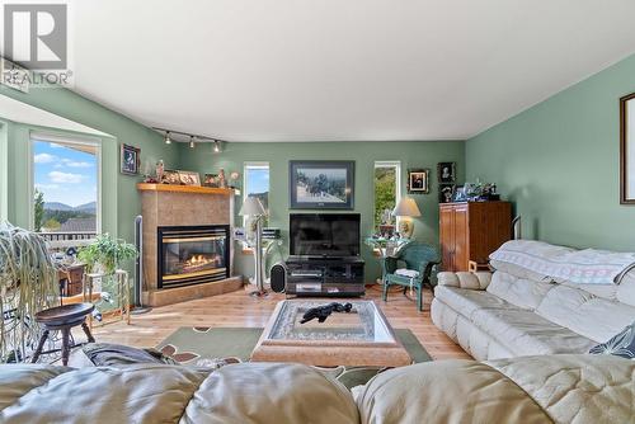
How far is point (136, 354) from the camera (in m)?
0.986
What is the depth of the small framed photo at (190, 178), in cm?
434.0
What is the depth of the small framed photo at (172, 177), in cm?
413.3
